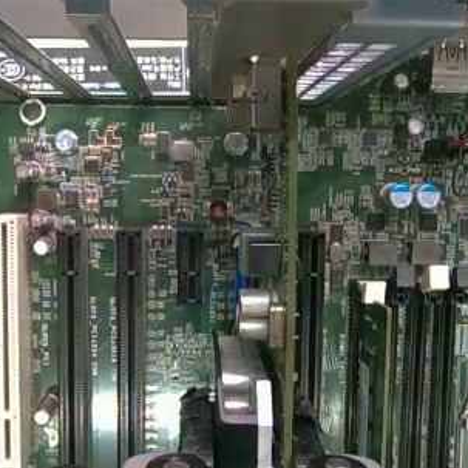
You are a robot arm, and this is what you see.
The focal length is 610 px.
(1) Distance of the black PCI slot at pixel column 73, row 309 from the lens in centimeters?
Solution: 21.0cm
